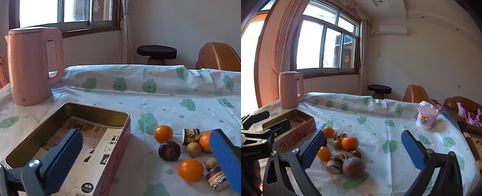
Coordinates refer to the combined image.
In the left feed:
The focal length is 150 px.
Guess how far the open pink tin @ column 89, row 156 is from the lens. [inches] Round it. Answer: 10in
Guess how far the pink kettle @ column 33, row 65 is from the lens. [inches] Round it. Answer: 15in
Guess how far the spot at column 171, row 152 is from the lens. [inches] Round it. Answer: 9in
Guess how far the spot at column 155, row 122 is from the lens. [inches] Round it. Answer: 13in
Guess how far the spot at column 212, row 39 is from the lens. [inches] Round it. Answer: 80in
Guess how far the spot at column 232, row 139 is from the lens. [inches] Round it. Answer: 10in
